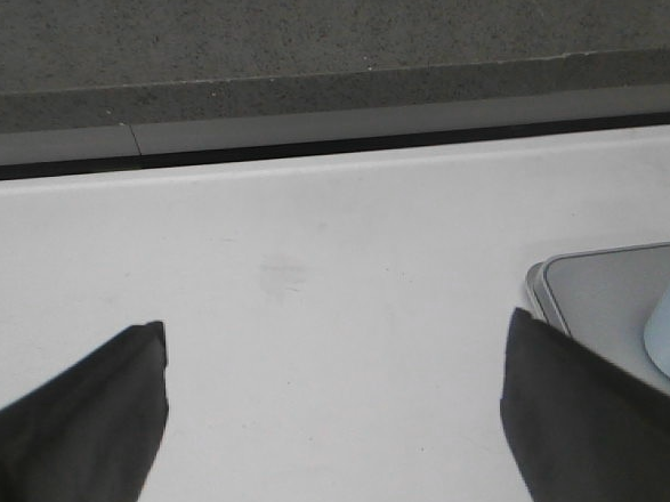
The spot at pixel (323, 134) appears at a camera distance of 51.3 centimeters.
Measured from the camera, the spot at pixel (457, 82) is 47.0 centimeters away.
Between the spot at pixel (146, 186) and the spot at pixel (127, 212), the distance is 3.2 centimeters.
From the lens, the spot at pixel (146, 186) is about 50.3 centimeters away.
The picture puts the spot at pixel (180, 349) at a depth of 41.2 centimeters.
